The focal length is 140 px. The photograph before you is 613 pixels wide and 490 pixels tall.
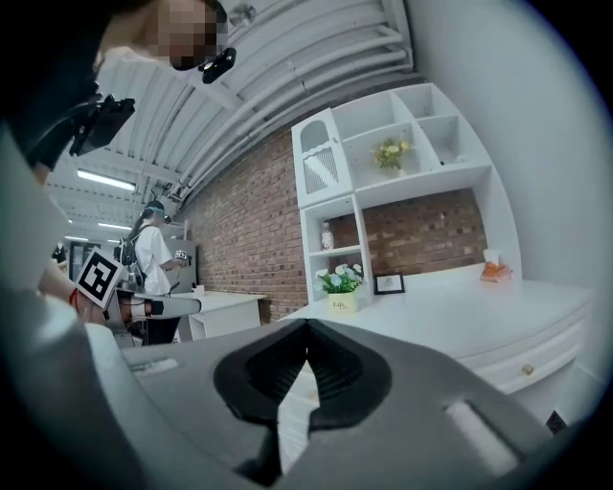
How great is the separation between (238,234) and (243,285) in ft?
1.808

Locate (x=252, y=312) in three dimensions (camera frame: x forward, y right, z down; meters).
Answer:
(1.058, -0.436, 0.539)

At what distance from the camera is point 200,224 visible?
2078 mm

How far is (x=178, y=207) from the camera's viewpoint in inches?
103.85

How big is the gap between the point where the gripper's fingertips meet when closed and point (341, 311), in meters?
0.448

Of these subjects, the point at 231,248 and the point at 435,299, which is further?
the point at 231,248

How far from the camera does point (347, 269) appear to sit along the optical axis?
1.744 ft

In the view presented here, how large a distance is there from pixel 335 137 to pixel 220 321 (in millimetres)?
1314

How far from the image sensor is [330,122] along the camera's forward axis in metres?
0.713

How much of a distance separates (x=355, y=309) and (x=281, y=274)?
0.797m

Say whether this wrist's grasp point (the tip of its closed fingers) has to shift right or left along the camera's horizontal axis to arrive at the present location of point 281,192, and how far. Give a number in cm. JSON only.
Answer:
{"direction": "left", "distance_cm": 22.9}

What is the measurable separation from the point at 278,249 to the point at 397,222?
925mm

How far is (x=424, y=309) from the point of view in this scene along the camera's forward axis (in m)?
0.383

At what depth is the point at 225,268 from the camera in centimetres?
158.4

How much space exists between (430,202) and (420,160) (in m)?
0.271

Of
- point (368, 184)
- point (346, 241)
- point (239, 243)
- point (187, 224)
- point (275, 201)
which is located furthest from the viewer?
point (187, 224)

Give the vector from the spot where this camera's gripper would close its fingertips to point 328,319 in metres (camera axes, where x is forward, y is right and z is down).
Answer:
(0.360, 0.080, 0.204)

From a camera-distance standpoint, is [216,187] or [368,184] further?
[216,187]

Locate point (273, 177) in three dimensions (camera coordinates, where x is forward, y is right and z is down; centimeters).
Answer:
(134.2, -33.2, -67.3)

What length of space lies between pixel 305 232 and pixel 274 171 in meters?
0.958

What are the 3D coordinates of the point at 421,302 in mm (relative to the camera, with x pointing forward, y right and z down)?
(444, 437, 220)

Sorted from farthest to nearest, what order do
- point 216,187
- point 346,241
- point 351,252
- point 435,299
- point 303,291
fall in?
1. point 216,187
2. point 303,291
3. point 346,241
4. point 351,252
5. point 435,299

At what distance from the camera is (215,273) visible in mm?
1691

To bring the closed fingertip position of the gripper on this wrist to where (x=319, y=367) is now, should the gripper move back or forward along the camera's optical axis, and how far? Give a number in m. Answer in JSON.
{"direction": "back", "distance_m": 0.024}

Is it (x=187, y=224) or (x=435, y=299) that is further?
(x=187, y=224)

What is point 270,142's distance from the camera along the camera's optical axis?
145.0 centimetres

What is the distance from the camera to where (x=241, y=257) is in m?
1.450
